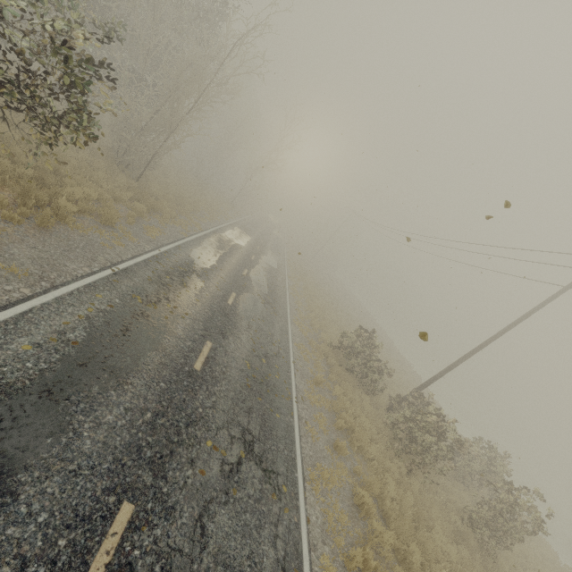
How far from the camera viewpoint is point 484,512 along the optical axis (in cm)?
1077

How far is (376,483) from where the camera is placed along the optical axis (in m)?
8.46

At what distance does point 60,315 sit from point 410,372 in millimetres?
33658

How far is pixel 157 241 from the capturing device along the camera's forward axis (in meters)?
13.0

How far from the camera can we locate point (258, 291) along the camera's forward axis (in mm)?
16578

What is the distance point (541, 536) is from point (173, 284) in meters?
25.4

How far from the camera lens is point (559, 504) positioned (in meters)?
33.6

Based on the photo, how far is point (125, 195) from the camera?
45.7 feet

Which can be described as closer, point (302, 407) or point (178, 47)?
point (302, 407)

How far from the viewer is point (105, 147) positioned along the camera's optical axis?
61.7 feet

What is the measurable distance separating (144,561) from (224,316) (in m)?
7.67

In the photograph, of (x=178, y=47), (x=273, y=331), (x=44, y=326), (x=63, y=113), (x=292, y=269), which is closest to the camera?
(x=44, y=326)

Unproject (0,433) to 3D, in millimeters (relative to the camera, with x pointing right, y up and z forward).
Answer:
(-3857, -1986, 3863)

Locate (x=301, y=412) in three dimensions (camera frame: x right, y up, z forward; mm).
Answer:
(543, -4391, 9930)

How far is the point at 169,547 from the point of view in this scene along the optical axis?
412 cm

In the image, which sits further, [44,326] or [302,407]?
[302,407]

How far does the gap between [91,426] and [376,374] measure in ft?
45.2

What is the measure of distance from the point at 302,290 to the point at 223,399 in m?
20.6

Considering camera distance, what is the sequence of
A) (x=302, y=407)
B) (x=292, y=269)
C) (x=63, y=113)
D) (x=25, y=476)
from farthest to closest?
(x=292, y=269), (x=302, y=407), (x=63, y=113), (x=25, y=476)

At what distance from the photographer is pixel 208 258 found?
15.2m

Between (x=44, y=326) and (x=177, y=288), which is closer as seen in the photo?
(x=44, y=326)

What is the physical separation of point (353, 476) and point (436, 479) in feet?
21.6
